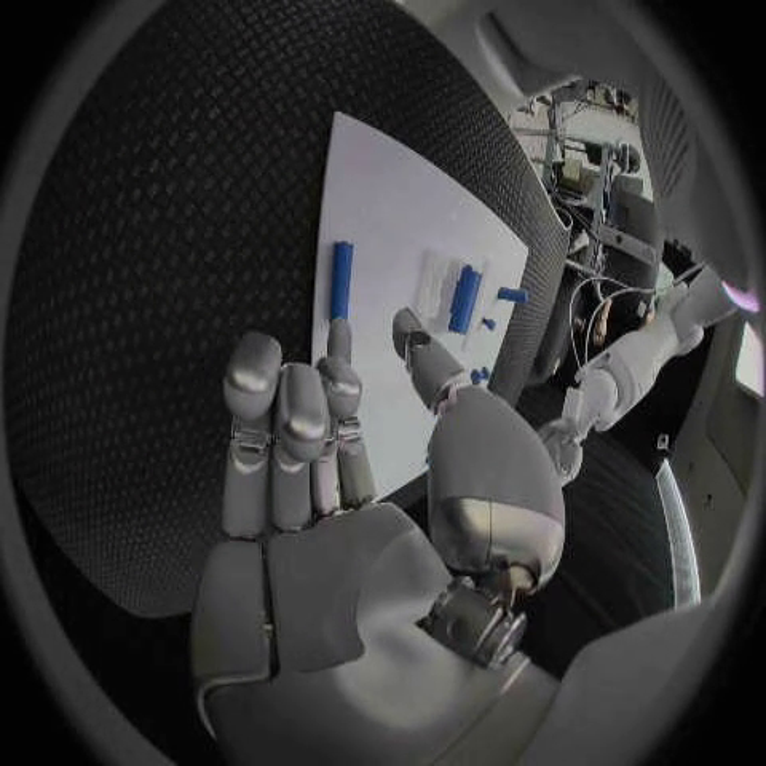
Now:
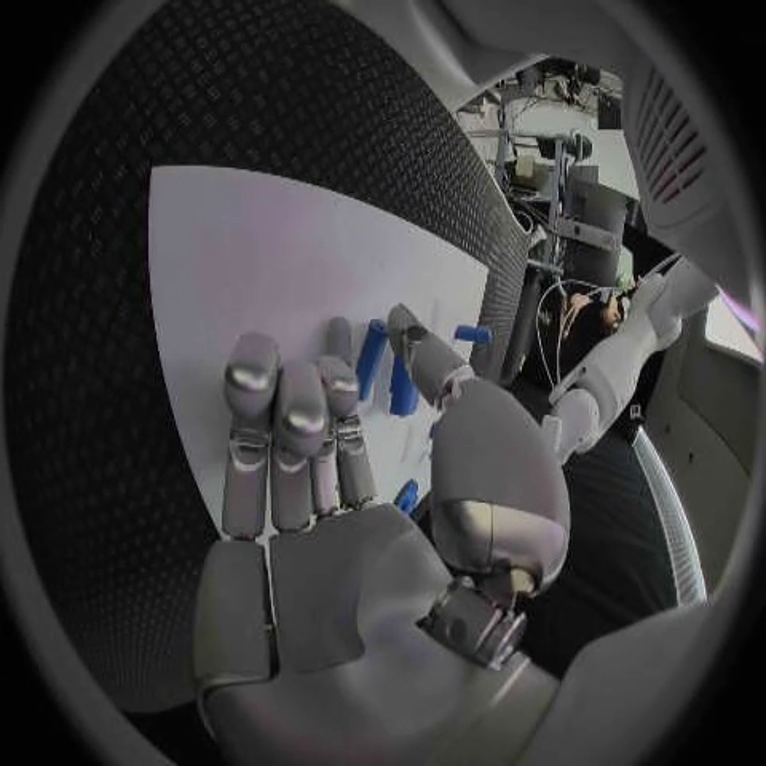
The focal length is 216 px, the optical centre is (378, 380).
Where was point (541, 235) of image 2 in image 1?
[584, 240]
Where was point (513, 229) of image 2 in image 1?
[553, 223]
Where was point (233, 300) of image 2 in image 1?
[363, 215]
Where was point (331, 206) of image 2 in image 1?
[422, 176]
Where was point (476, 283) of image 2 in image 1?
[516, 260]
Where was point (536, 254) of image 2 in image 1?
[578, 258]
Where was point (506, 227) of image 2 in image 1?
[546, 220]
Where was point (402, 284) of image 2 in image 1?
[461, 242]
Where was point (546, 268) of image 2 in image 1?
[587, 273]
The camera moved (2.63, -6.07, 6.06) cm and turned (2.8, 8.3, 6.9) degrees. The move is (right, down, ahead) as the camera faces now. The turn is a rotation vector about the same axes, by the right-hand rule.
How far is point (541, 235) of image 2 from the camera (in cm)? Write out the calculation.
Same point in image 1: (584, 240)
Lens distortion: too large to triangulate
Depth by eye ≈ 118.1 cm
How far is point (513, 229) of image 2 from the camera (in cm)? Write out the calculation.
Same point in image 1: (553, 223)
Lens distortion: too large to triangulate
Depth by eye ≈ 37.4 cm
